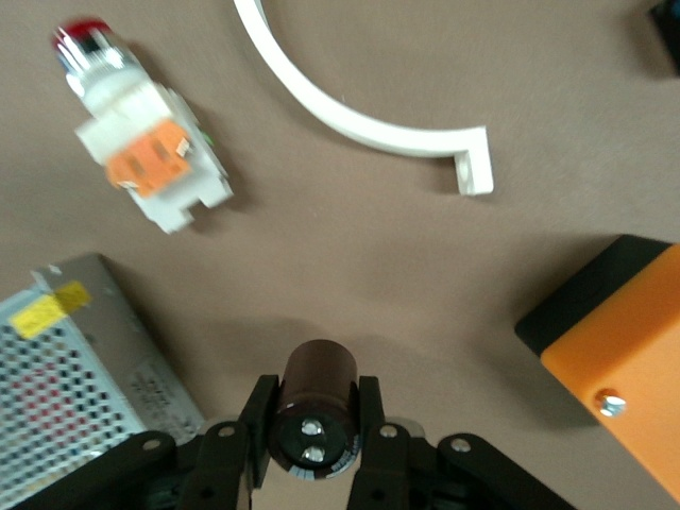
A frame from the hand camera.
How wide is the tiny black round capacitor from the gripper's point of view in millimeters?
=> The width of the tiny black round capacitor is 26 millimeters.
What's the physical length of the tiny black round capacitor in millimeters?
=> The estimated length of the tiny black round capacitor is 50 millimeters.
